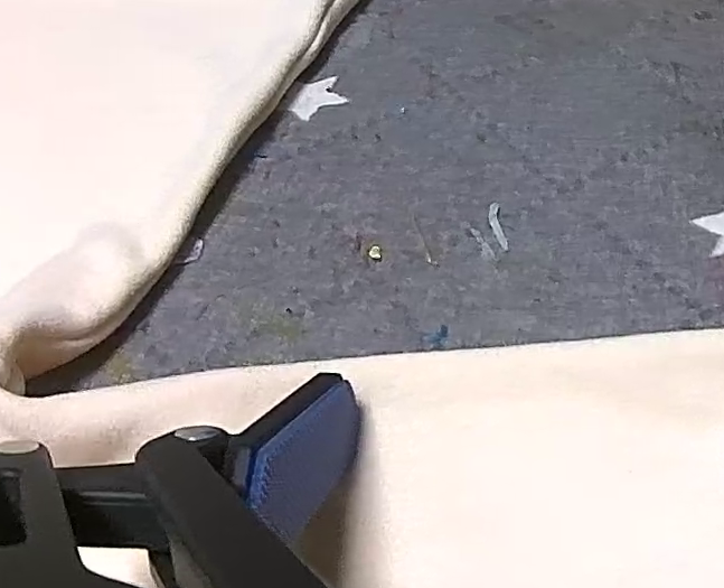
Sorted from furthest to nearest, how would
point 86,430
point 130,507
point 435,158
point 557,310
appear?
point 435,158, point 557,310, point 86,430, point 130,507

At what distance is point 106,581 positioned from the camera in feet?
0.22

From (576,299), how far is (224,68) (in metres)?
0.13

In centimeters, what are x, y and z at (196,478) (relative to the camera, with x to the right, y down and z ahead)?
(-1.9, 2.0, 9.0)

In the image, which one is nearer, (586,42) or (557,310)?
(557,310)

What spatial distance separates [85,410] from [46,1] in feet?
0.72

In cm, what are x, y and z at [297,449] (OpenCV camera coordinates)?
(-1.0, 2.2, 11.6)

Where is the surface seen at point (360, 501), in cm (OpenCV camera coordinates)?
(-0.1, 3.8, 15.3)

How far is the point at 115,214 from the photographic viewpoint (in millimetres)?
212

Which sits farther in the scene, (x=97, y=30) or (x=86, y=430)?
(x=97, y=30)

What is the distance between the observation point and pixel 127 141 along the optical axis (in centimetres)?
23.4

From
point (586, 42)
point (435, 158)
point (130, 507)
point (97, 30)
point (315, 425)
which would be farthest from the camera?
point (97, 30)

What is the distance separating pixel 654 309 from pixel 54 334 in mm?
134

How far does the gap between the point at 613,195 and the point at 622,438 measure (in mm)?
78

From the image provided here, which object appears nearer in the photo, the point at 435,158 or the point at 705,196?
the point at 705,196

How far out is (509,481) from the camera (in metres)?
0.15

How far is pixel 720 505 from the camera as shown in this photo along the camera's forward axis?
0.13m

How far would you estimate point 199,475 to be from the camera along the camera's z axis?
91 millimetres

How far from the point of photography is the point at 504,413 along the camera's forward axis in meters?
0.16

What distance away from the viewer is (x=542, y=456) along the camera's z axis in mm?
151

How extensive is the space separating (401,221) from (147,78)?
10.5cm

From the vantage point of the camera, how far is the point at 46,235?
21.2 cm

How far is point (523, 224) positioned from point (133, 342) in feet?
0.33
